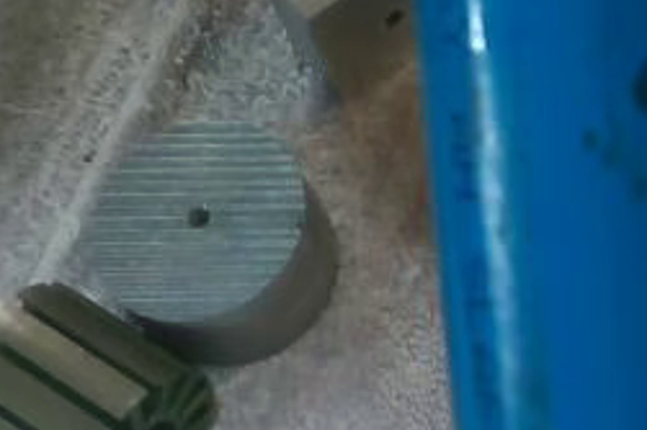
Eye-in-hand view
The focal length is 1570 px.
Query: Width of the round grey disc @ (x=210, y=233) please. (Unit: cm) Just the number.
Result: 5.4
Query: Camera-to-round grey disc @ (x=210, y=233) range (cm)? Just the number.
Result: 33.2
